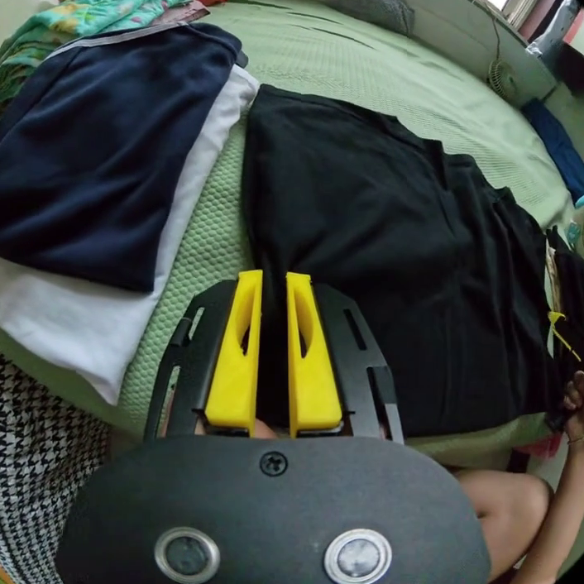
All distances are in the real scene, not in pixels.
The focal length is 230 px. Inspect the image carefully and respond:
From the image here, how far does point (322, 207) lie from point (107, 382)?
0.25 metres

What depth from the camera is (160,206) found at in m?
0.16

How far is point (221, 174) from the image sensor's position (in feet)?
0.69

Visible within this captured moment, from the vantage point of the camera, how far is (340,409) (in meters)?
0.07

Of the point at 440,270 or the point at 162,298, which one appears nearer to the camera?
the point at 162,298

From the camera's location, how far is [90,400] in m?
0.17

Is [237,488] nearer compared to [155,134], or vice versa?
[237,488]

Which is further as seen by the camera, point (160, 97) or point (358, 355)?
point (160, 97)

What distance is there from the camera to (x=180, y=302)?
0.629 feet

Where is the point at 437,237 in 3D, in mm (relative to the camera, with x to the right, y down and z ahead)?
(167, -61, 233)

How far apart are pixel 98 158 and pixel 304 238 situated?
20.7 cm

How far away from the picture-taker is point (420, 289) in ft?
0.74

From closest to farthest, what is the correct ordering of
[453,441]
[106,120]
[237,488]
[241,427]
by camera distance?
[237,488] → [241,427] → [106,120] → [453,441]

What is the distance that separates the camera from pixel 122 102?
132 mm

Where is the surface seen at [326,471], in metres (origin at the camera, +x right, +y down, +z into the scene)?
(0.009, 0.043, 0.046)

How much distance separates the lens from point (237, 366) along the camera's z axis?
7.6cm

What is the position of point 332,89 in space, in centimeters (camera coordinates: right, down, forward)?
(7.0, -31.7, 28.0)

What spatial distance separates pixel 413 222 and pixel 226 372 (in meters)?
0.25

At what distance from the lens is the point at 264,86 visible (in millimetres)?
241

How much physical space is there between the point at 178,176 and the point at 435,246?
0.873 feet

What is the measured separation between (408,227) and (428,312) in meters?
0.09

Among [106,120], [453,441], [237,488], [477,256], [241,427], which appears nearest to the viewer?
[237,488]

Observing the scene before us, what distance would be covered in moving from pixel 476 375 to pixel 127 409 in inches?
14.94
